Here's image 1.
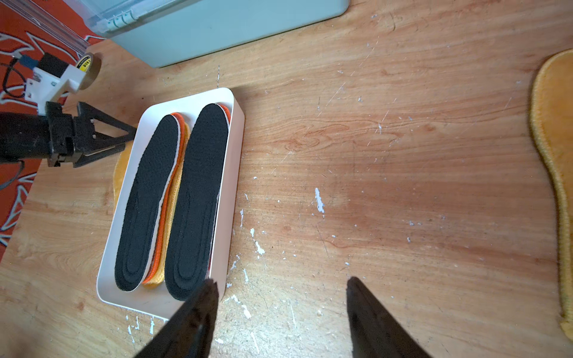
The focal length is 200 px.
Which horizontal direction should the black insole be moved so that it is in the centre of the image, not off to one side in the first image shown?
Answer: Right.
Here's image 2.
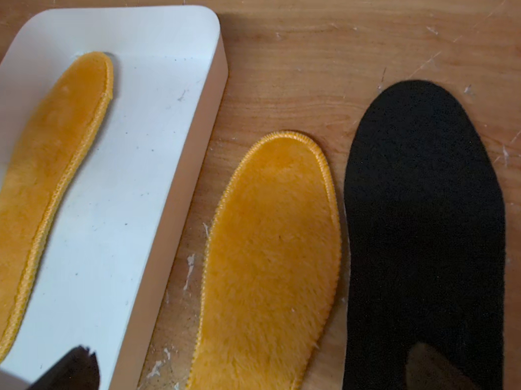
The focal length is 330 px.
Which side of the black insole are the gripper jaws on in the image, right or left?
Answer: Left.
